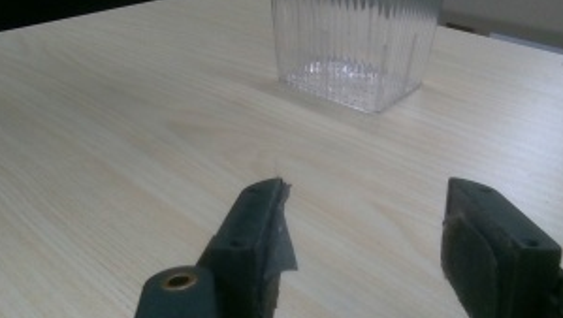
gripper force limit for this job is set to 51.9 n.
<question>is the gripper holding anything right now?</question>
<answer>no, there's nothing between its fingers.</answer>
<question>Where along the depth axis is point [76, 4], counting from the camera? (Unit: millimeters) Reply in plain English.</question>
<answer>Roughly 723 mm from the viewpoint.</answer>
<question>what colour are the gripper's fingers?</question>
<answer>they're a dark grey or black.</answer>
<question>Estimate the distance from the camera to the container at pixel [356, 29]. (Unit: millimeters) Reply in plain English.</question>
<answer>I'd estimate 269 mm.</answer>
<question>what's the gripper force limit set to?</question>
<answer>it's set to 51.9 n.</answer>
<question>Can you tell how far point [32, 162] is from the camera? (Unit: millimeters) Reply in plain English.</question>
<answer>254 mm from the camera.</answer>
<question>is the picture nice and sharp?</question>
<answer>not really, it looks a bit soft and low-res.</answer>
